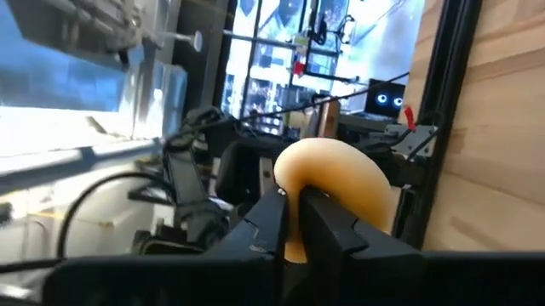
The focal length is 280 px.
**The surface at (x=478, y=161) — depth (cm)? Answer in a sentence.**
The camera sees the surface at (x=478, y=161) at a depth of 36 centimeters.

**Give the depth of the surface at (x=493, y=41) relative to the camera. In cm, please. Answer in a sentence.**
Along the camera's viewing axis, the surface at (x=493, y=41) is 36 centimeters out.

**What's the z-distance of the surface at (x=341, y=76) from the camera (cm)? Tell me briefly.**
The surface at (x=341, y=76) is at a depth of 390 centimeters.

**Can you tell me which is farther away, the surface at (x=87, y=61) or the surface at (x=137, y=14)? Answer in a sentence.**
Of the surface at (x=87, y=61) and the surface at (x=137, y=14), the one sitting further away is the surface at (x=137, y=14).

